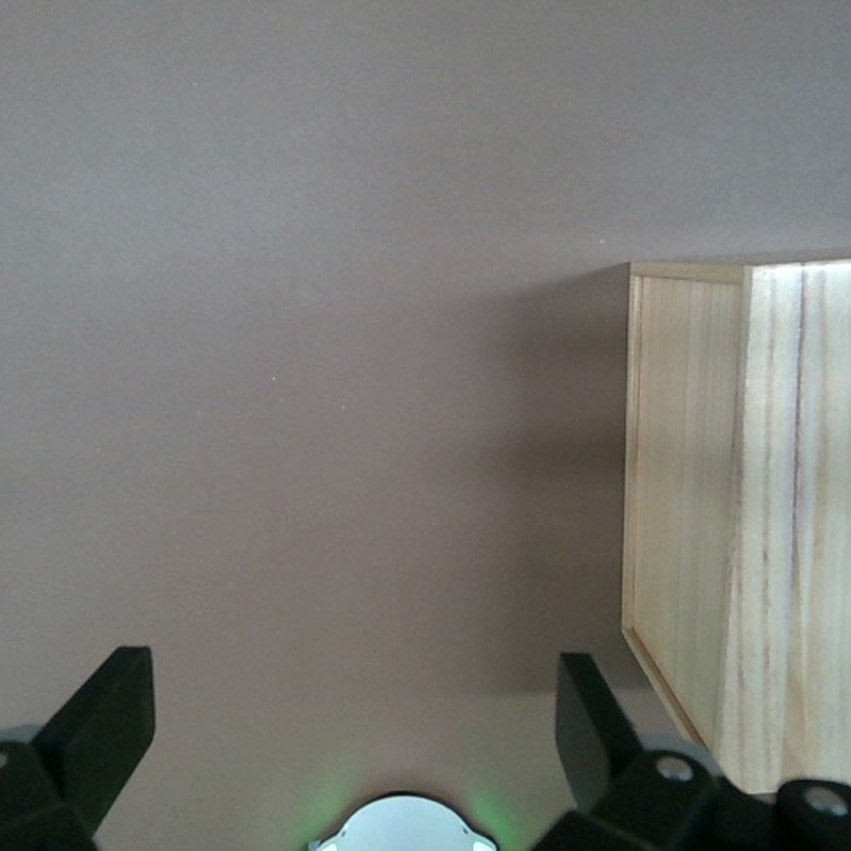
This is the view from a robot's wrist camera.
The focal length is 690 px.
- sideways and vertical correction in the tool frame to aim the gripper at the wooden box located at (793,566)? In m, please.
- 0.248 metres right, 0.040 metres down
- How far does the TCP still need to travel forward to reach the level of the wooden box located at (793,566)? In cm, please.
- Approximately 24.5 centimetres
